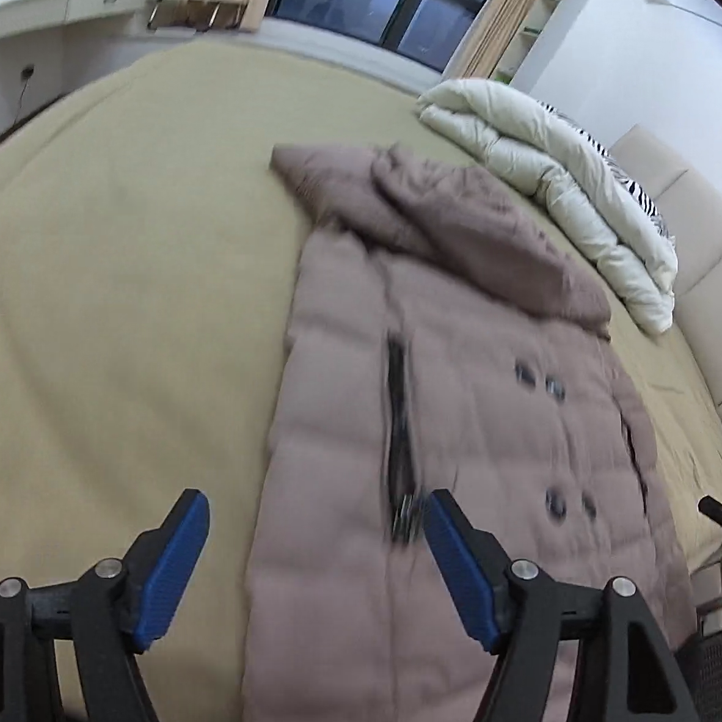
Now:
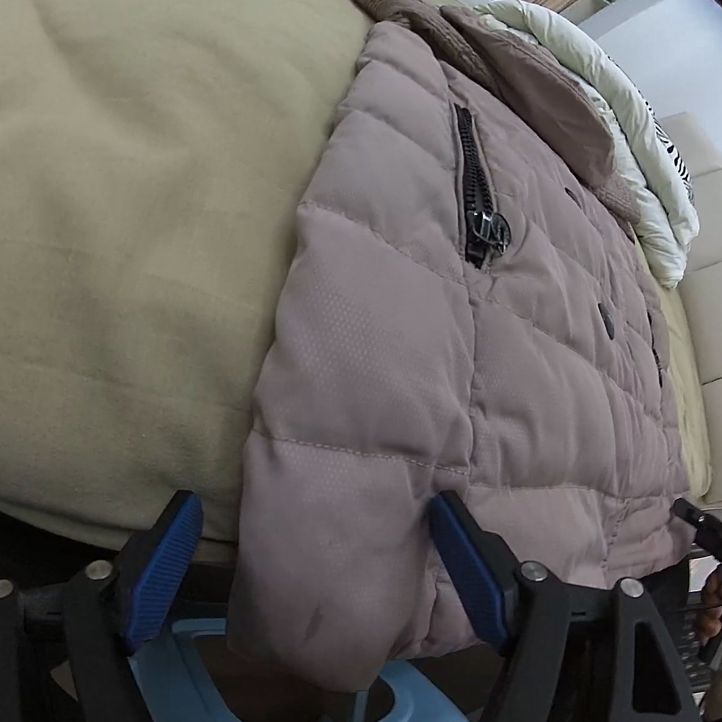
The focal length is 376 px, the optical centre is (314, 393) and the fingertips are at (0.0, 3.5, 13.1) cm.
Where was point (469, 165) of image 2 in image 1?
[396, 436]
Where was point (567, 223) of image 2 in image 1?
[510, 422]
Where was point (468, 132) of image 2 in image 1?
[398, 383]
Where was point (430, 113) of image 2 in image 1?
[358, 387]
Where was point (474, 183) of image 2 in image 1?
[400, 459]
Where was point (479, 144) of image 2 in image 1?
[410, 396]
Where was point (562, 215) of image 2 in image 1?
[504, 418]
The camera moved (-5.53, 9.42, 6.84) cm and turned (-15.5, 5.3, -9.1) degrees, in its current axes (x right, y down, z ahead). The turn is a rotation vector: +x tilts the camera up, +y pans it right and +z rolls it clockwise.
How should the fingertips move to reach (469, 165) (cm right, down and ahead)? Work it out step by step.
Same point in image 1: (396, 436)
Lens distortion: too large to triangulate
Estimated depth ~ 15.6 cm
Right of the camera ~ 8.0 cm
Down from the camera ~ -11.8 cm
From the fingertips = (right, down, depth) - fingertips = (8.0, -11.8, 15.6) - (0.0, 3.5, 13.1) = (8.0, -15.3, 2.5) cm
Is that point where the fingertips would close? no
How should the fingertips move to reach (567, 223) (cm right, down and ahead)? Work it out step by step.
Same point in image 1: (510, 422)
Lens distortion: too large to triangulate
Estimated depth ~ 20.7 cm
Right of the camera ~ 18.5 cm
Down from the camera ~ -12.5 cm
From the fingertips = (right, down, depth) - fingertips = (18.5, -12.5, 20.7) - (0.0, 3.5, 13.1) = (18.5, -16.0, 7.6) cm
Is that point where the fingertips would close? no
